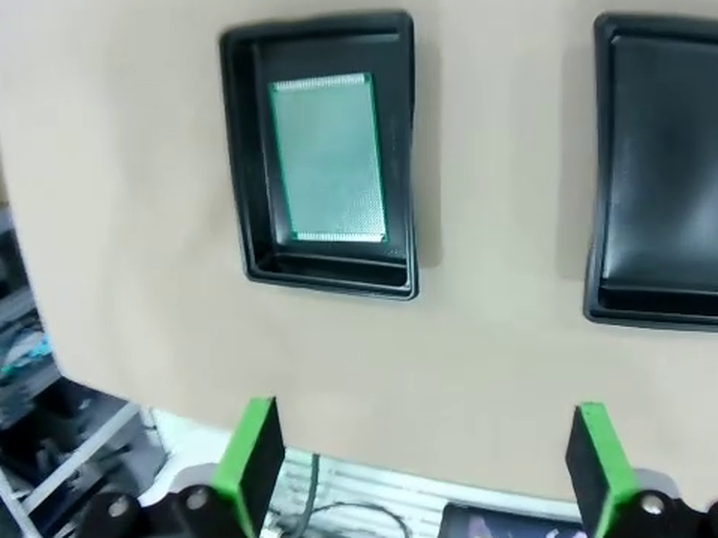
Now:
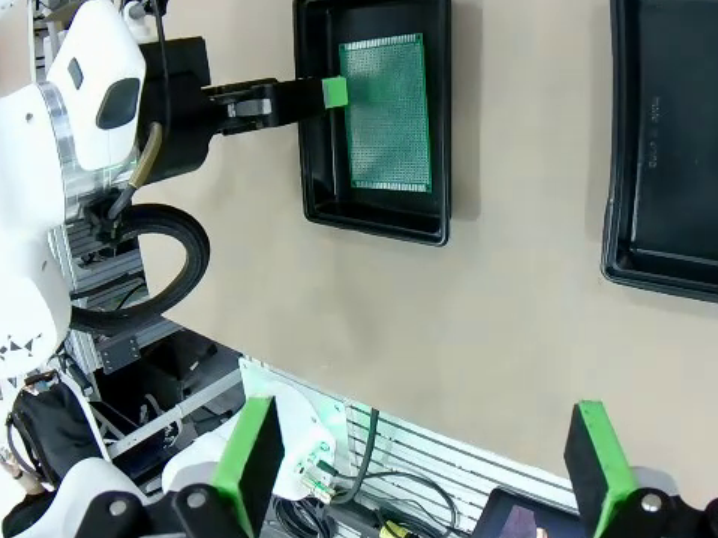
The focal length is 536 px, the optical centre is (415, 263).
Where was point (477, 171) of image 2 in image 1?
[438, 218]
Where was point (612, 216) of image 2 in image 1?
[594, 256]
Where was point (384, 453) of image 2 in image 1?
[326, 486]
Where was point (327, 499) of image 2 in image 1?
out of view
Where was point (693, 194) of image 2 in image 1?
[663, 229]
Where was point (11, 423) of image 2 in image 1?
out of view
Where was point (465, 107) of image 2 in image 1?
[423, 152]
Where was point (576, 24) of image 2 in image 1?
[546, 66]
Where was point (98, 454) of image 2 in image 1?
[11, 515]
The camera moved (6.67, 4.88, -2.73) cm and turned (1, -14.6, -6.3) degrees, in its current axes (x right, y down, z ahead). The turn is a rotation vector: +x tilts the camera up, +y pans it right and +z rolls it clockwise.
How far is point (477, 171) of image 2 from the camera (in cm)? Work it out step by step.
In image 1: (438, 218)
Lens distortion: small
With the camera's turn undone = (438, 218) rotated by (-1, 14.6, 6.3) degrees = (584, 236)
Parallax in x = 584 - 477 = 107 px
Pixels from centre = 584 - 415 = 169 px
Depth = (focal length × move right - pixels from centre × move ahead) / parallax = (536 × 6.67 - 169 × (-2.73)) / 107 = (3575.12 - (-461.37)) / 107 = 4036.49 / 107 = 37.7 cm
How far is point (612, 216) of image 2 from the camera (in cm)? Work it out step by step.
In image 1: (594, 256)
Lens distortion: too large to triangulate
Depth ≈ 30.2 cm
